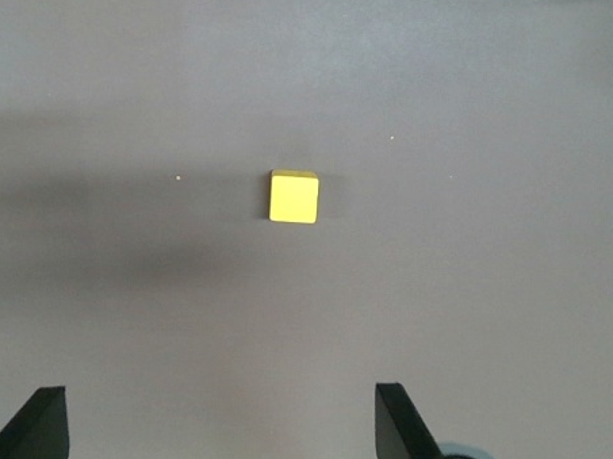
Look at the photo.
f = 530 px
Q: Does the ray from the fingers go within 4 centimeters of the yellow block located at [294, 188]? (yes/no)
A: no
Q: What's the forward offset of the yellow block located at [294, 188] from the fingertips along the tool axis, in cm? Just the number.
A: 39.9
